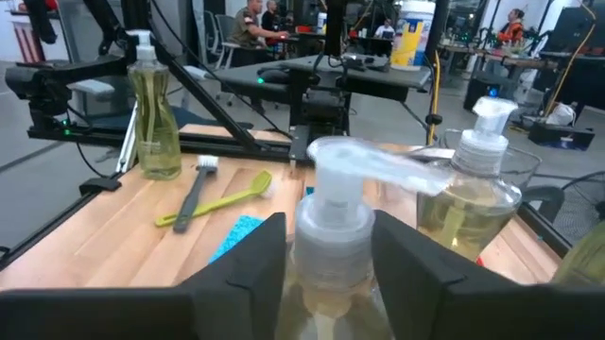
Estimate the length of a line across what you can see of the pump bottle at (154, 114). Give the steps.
Real size ≈ 24.8 cm
Opposite edges: (145, 30), (161, 179)
Size in the image = √((161 - 145)² + (179 - 30)²) = 150 px
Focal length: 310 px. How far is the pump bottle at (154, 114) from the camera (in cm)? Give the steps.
Distance = focal length · real size / size in the image = 310 · 24.8 / 150 = 51.3 cm
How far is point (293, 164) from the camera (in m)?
0.639
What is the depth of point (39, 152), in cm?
232.3
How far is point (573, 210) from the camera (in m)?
1.695
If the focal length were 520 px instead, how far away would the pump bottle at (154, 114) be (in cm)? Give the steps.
Distance = focal length · real size / size in the image = 520 · 24.8 / 150 = 86.0 cm
